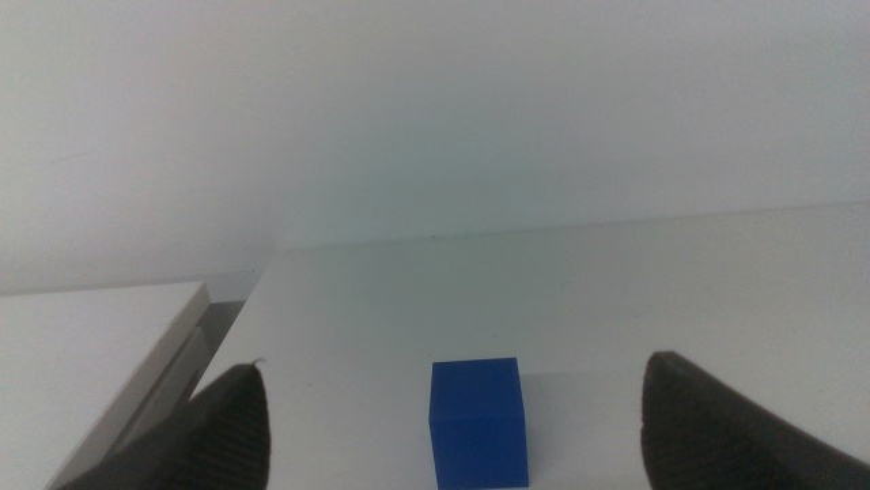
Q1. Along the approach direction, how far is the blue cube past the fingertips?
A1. Counting only the direction the gripper points, the blue cube is ahead of the jaw tips by 16.8 centimetres.

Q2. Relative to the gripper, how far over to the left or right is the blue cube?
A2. The lateral offset of the blue cube from the gripper fingertips is 1.8 centimetres right.

